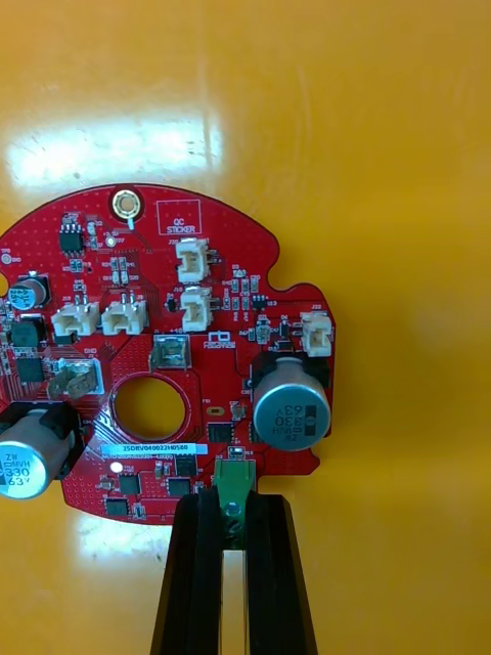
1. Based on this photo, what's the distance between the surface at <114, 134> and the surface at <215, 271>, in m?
It comes to 0.043 m.
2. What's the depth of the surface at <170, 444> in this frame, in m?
Depth: 0.106 m.
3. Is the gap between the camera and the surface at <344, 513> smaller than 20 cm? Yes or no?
Yes
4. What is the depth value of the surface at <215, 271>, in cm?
Depth: 9.6 cm.
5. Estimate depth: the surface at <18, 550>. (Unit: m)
0.120 m or so.
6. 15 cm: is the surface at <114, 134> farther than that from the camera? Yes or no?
No
